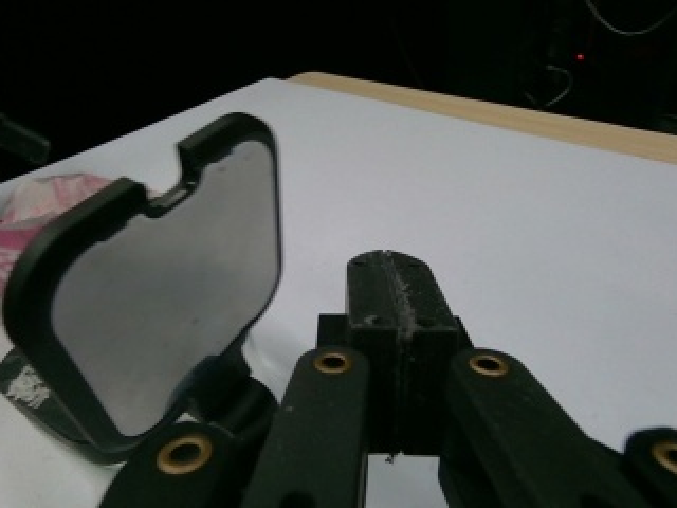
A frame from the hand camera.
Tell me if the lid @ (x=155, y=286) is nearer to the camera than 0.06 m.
No
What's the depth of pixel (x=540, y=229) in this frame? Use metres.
That's 0.308 m.
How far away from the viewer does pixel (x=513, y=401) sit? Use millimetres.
I'd estimate 62 mm.
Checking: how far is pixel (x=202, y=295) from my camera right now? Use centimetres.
Pixel (x=202, y=295) sits about 11.9 cm away.
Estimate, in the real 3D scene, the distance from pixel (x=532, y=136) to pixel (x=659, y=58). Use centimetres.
Best guess: 112.6 cm.
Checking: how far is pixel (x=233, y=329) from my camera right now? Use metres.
Roughly 0.139 m.
